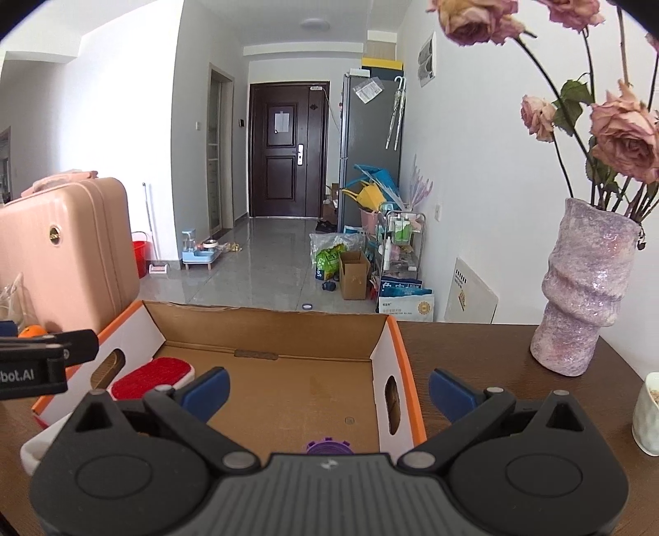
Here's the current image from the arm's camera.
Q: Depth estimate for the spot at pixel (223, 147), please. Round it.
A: 3.4 m
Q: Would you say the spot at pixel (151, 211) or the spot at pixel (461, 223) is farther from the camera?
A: the spot at pixel (151, 211)
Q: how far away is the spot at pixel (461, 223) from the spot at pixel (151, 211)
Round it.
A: 2.5 m
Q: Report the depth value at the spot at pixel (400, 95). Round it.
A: 2.3 m
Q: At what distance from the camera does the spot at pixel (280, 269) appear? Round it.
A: 2.7 m
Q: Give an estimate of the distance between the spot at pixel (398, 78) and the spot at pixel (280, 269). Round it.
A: 2.1 m
